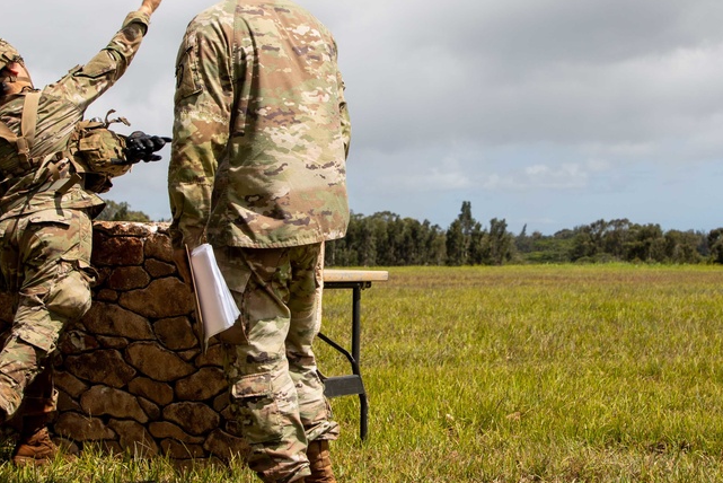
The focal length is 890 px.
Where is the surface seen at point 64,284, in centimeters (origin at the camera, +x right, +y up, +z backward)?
(-141, -21, -416)

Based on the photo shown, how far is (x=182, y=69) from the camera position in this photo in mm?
3254

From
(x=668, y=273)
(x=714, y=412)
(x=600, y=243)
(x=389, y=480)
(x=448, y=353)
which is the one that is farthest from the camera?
(x=600, y=243)

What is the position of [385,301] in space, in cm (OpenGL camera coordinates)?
(35, -91, -1360)

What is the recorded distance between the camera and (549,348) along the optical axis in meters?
8.38

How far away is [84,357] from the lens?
4790 mm

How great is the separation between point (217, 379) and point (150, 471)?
0.53m

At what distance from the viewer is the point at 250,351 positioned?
3336mm

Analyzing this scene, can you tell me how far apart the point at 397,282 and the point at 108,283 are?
1603 cm

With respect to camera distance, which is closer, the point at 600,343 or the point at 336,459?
the point at 336,459

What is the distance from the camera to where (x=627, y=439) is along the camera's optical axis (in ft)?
16.9

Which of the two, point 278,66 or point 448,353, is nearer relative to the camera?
point 278,66

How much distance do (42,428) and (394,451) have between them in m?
1.82

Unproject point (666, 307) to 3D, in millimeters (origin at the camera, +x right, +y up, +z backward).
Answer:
(4130, -886, -12353)

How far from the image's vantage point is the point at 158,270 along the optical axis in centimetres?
452

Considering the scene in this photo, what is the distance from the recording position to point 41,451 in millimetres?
4507

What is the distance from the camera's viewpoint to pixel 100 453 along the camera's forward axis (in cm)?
459

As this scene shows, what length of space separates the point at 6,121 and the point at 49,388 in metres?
1.40

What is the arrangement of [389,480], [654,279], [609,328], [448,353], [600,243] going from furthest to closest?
[600,243], [654,279], [609,328], [448,353], [389,480]

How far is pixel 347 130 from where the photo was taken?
145 inches

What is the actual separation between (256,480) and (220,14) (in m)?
2.14

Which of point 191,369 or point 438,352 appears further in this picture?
point 438,352

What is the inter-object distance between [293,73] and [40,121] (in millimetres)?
1534
